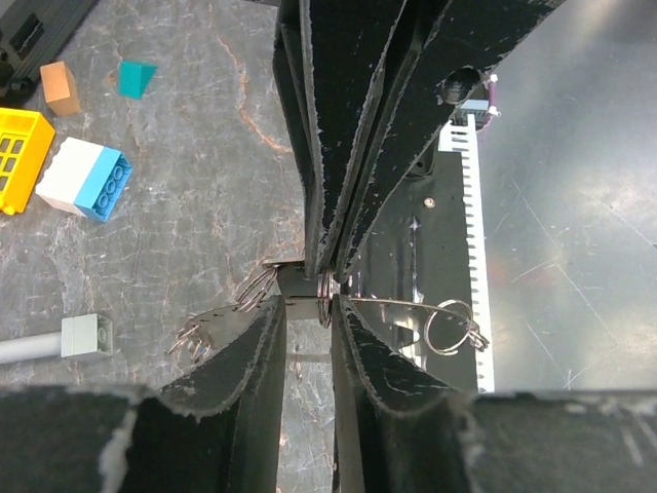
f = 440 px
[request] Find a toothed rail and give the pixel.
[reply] (x=476, y=236)
